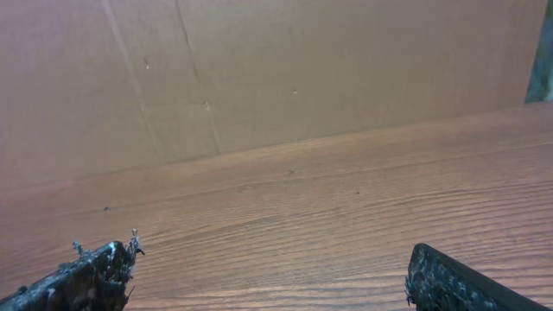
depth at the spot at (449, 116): 0.604 m.
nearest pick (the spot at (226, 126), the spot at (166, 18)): The spot at (166, 18).
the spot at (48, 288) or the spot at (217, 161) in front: The spot at (48, 288).
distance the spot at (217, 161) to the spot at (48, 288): 0.567 m.
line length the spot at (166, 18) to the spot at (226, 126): 0.244 m.
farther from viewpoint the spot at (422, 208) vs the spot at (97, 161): The spot at (97, 161).
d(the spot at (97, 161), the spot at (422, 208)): 0.701 m.
